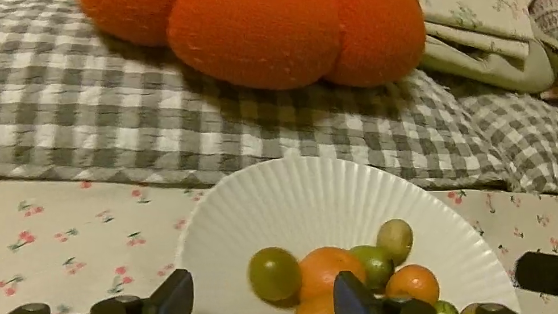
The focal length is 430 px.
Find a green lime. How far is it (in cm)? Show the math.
Location: (274, 273)
Endpoints: (274, 247), (274, 302)
Span in the image = 302 - 247 = 55 px
Physical span ≈ 3.0 cm
Distance from the camera = focal length × physical span / span in the image = 430 × 3.0 / 55 = 23.5 cm
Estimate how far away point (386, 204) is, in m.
0.299
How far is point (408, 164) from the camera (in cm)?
35.5
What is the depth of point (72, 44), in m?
0.318
